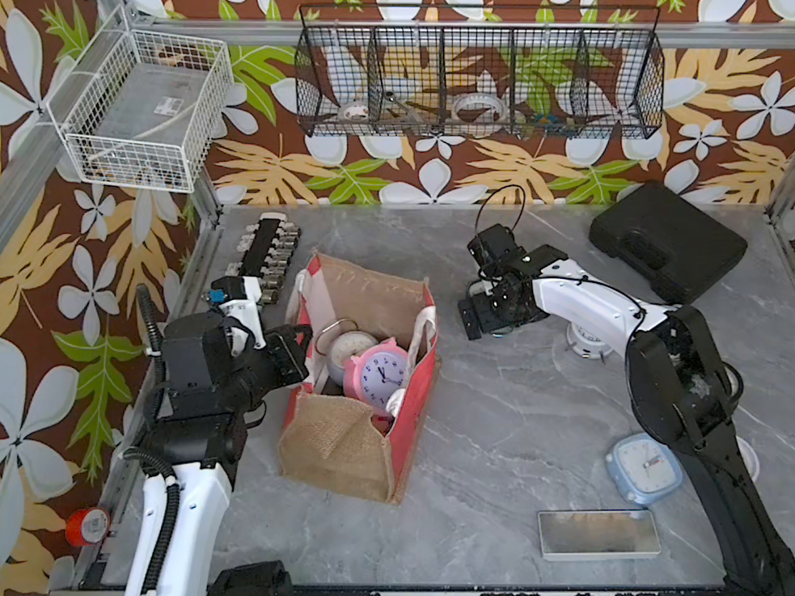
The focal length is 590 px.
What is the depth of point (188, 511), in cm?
49.3
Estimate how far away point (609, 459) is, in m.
0.86
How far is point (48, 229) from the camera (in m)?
0.78
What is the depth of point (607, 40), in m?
0.94
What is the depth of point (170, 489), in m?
0.51
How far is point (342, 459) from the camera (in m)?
0.74
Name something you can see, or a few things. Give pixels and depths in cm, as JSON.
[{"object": "pink twin-bell alarm clock", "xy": [370, 376], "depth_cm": 84.6}, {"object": "red burlap canvas bag", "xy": [328, 438], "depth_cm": 76.0}, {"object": "black plastic tool case", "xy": [695, 242], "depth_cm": 111.7}, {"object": "black socket set holder", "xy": [264, 252], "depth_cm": 113.5}, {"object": "red emergency button", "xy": [79, 529], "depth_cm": 82.0}, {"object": "black wire basket", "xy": [375, 72], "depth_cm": 98.0}]
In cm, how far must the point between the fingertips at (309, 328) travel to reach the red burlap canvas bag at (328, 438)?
14.6
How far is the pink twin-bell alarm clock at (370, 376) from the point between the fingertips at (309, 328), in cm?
11.6
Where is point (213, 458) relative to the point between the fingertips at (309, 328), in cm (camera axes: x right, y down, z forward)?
-1.7, 9.0, -26.3
